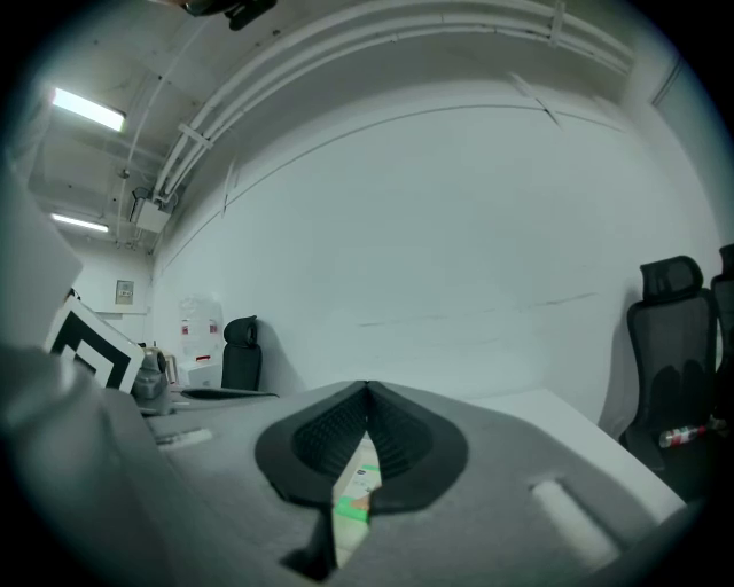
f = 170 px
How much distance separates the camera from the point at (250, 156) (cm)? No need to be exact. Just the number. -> 121
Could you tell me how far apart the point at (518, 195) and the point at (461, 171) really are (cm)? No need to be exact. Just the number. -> 27
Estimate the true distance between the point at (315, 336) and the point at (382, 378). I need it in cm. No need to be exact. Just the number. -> 35
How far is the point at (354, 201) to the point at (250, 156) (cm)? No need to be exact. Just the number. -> 147
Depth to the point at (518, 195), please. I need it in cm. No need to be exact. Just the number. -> 52
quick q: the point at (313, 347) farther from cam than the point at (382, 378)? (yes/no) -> yes
